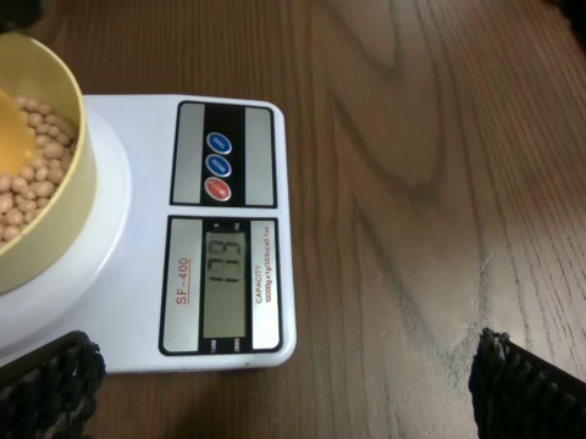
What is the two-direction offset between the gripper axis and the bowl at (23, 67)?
left by 12.1 centimeters, then up by 5.6 centimeters
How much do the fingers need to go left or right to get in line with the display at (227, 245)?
left by 3.1 centimeters
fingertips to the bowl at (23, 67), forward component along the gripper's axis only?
around 12.0 centimeters
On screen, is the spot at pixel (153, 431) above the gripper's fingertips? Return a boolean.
false
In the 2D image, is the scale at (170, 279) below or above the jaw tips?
above
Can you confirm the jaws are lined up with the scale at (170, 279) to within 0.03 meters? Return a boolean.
false
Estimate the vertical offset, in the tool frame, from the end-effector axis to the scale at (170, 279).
down by 3.6 centimeters
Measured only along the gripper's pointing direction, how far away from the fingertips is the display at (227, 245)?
around 10.4 centimeters
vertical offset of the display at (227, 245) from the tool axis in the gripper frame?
down by 2.8 centimeters
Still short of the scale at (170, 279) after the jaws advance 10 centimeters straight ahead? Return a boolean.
false
